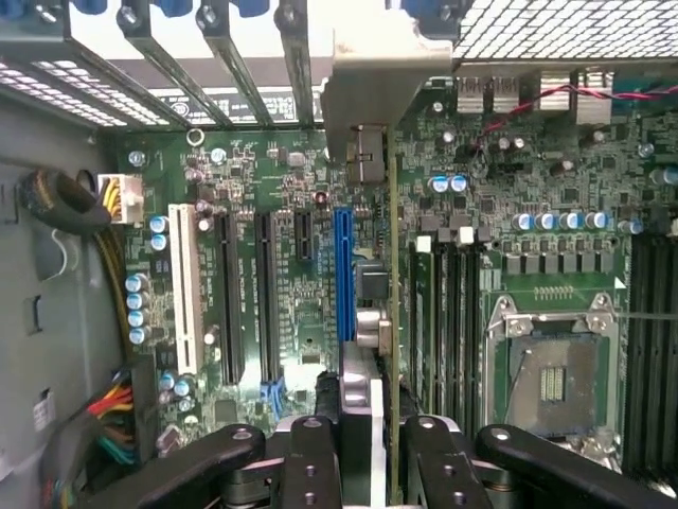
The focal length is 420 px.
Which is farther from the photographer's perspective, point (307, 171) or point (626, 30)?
point (307, 171)

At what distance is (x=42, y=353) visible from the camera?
16.6 centimetres

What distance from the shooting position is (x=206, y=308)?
221 mm

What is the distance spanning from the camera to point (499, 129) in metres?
0.218

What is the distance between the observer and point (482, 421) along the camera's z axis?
0.233 meters

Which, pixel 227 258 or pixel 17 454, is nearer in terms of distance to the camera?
pixel 17 454

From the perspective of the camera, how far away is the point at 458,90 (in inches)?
7.91

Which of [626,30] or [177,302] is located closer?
[626,30]

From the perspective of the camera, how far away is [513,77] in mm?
199

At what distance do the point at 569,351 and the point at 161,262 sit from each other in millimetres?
226

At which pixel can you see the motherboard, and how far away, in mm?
[285, 159], 216 mm

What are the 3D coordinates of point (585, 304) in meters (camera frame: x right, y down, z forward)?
(0.137, 0.025, 0.230)

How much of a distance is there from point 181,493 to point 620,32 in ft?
0.662

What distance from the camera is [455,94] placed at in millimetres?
205

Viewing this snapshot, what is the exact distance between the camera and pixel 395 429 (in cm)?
10.9

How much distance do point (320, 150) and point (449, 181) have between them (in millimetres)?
69

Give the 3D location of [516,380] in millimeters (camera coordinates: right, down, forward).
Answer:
(99, 67, 231)

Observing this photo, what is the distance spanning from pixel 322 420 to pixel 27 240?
135 mm

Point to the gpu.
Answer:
(394, 277)
